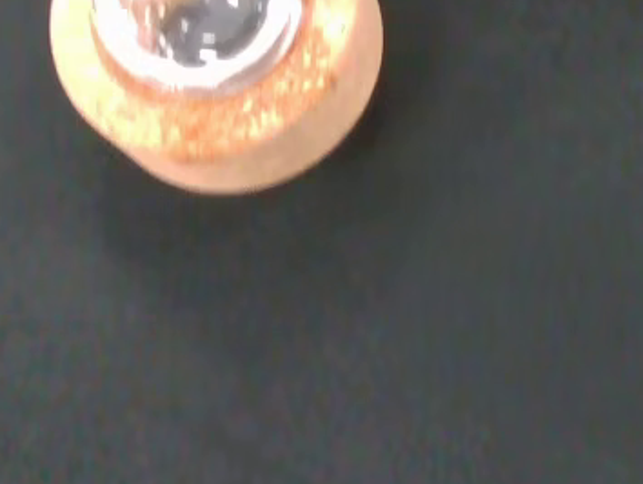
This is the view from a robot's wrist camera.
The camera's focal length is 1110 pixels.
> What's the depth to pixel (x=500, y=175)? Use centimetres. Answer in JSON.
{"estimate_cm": 27.7}
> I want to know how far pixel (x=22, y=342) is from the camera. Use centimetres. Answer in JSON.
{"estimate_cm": 29.5}
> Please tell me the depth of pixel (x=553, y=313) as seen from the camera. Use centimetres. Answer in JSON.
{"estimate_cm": 26.6}
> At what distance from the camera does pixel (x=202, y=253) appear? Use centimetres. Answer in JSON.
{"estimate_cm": 29.0}
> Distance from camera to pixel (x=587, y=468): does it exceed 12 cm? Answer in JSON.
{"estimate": true}
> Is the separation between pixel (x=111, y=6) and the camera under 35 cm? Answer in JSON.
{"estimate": true}
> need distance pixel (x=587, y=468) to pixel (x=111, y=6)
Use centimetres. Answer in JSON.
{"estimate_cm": 15.5}
